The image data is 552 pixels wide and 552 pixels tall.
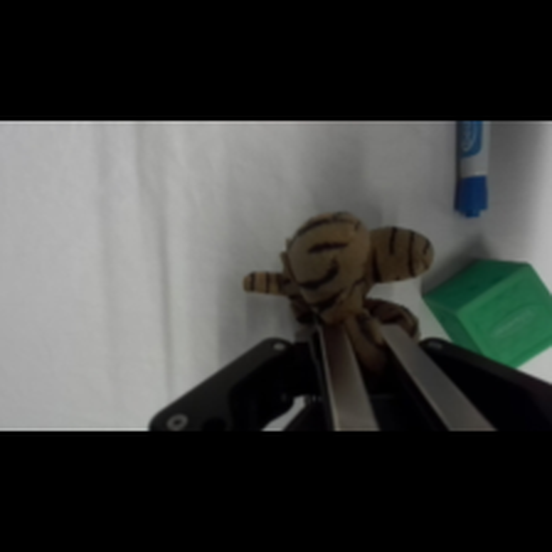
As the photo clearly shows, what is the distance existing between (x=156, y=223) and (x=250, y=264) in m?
0.083

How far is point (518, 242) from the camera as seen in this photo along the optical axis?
0.756 feet

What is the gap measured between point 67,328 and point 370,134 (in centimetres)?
29.6

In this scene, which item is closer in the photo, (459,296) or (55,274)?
(459,296)

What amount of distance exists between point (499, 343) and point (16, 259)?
372mm

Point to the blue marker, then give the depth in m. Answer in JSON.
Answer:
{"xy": [469, 166], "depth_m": 0.213}

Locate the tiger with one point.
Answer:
[336, 264]

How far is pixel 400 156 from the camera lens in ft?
0.741

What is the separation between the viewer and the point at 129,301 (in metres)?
0.252

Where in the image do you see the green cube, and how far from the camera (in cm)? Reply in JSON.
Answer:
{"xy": [494, 309], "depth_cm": 19.0}

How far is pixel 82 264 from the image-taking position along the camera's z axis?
24.9cm

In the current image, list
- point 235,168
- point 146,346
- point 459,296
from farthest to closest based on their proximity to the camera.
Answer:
point 146,346, point 235,168, point 459,296

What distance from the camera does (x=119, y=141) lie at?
9.20 inches

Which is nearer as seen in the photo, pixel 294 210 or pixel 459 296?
pixel 459 296

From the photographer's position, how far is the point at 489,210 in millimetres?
228

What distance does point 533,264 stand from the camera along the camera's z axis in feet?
0.761

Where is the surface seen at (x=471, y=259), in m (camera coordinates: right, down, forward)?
(0.153, -0.016, 0.234)

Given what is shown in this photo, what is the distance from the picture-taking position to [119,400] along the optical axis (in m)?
0.265

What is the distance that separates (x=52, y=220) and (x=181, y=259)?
0.361ft

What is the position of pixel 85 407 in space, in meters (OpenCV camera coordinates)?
(-0.172, 0.115, 0.267)
